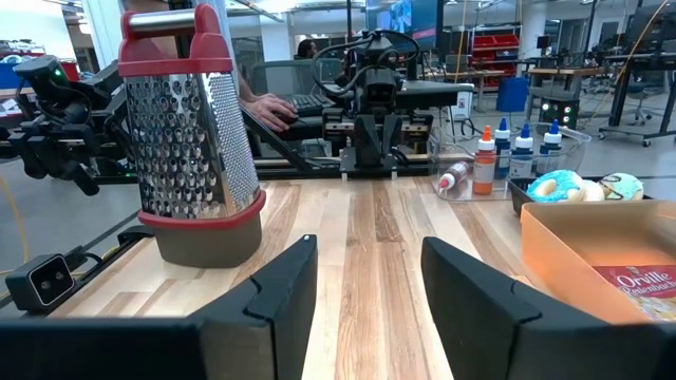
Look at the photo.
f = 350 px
**Question:** How far is the red popcorn packet in front of your fingers, counting only the gripper's forward direction in centimetres?
**Answer:** 20.2 cm

**Question:** In the tool frame, what's the up-or-down component of the offset to the red popcorn packet from the tool axis in centimetres?
**Answer:** 15.5 cm down

**Question:** Which way is the red popcorn packet, left or right of the gripper jaws?
**Answer:** Right

